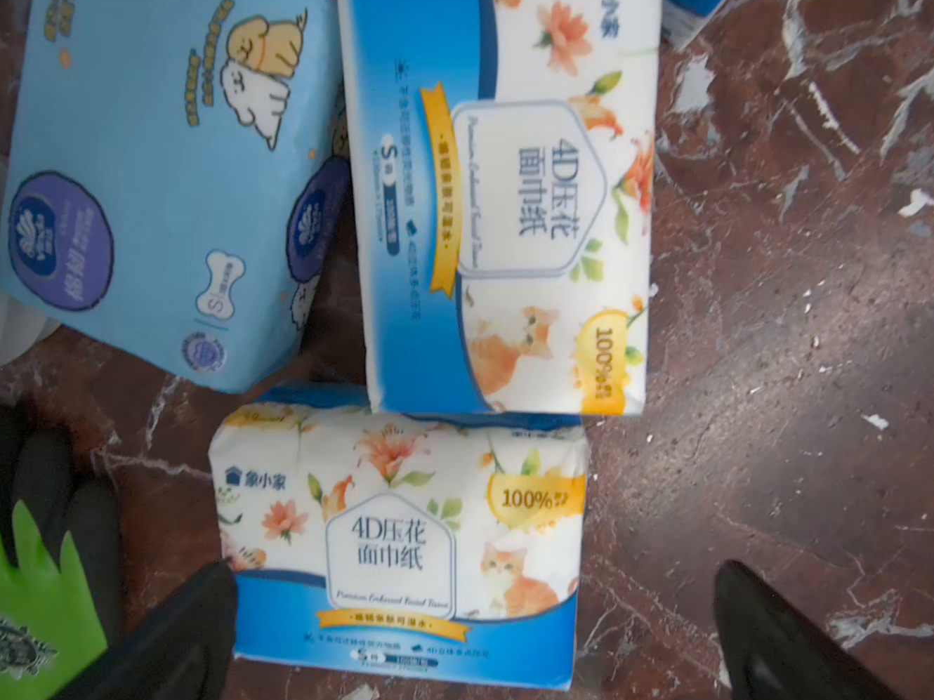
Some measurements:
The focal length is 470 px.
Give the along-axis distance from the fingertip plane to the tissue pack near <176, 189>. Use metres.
approx. 0.096 m

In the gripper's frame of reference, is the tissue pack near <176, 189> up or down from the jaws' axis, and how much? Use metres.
up 0.053 m

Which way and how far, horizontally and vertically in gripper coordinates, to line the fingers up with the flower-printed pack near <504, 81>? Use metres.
right 0.006 m / up 0.084 m

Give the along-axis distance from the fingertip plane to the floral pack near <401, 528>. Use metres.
approx. 0.048 m

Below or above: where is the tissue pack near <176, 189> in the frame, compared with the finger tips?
above

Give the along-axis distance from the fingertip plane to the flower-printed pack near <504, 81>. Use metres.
approx. 0.080 m

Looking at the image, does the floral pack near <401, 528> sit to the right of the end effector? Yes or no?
no

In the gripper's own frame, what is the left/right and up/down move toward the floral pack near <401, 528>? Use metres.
left 0.026 m / down 0.040 m

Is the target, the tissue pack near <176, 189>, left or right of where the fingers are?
left

